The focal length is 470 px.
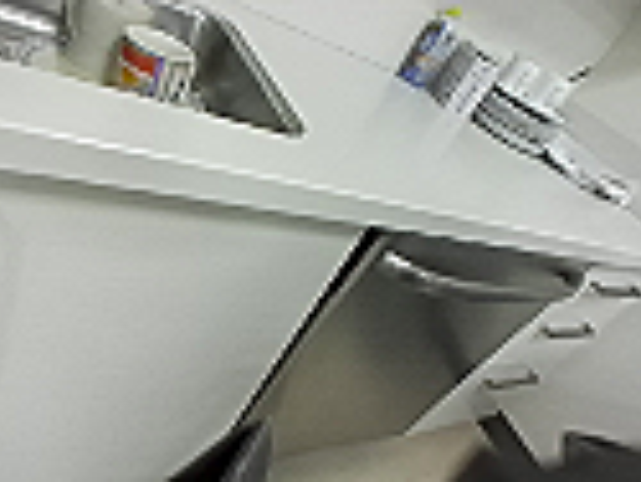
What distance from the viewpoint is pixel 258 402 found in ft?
2.835

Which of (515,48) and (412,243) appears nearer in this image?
(412,243)

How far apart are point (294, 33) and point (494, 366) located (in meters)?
0.986

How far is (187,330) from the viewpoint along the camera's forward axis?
2.092 ft

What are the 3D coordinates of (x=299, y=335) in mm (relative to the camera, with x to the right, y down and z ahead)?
(-33, 155, 762)

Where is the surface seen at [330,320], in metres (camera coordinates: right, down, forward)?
(0.017, 0.125, 0.734)

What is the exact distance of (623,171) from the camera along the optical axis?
139.1 cm

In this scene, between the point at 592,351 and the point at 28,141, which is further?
the point at 592,351

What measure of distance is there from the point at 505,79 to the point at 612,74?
1.633ft

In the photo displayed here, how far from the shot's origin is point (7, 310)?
0.495 metres

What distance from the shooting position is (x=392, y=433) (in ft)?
4.394

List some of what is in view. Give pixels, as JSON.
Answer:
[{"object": "bar handle", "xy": [469, 279]}, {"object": "dishwasher", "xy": [417, 340]}]

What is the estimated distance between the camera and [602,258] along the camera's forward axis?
0.946m

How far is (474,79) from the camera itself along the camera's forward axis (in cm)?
114.3

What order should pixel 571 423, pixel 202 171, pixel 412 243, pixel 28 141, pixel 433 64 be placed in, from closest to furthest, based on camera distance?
1. pixel 28 141
2. pixel 202 171
3. pixel 412 243
4. pixel 433 64
5. pixel 571 423

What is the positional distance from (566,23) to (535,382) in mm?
1090

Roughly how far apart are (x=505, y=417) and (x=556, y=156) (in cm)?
92.5

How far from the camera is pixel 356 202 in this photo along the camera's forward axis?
1.770 feet
